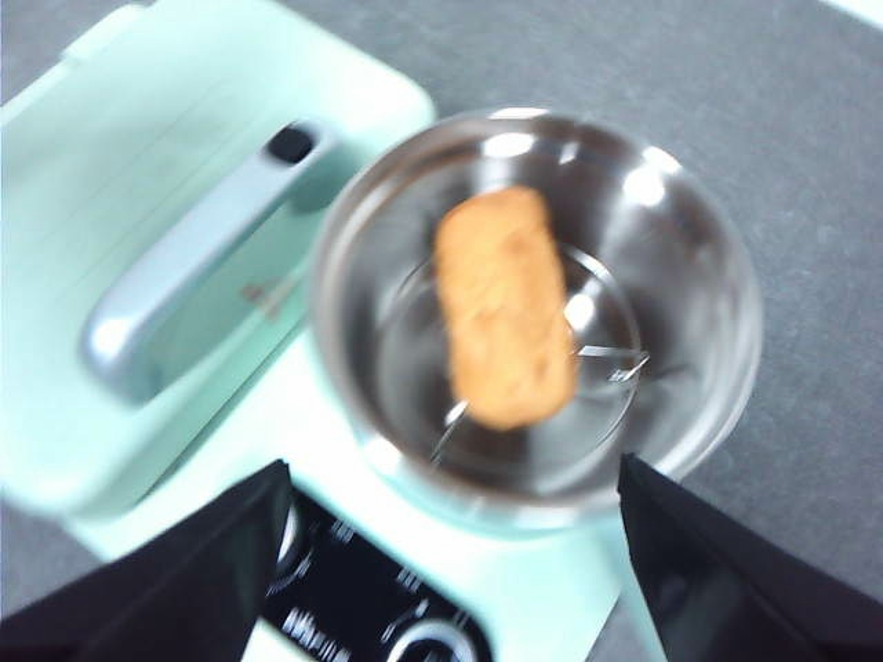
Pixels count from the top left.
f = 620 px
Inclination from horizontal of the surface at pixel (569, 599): 1 degree
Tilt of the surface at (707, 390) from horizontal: 66 degrees
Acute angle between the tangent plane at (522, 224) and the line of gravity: 78 degrees
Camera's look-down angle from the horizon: 68 degrees
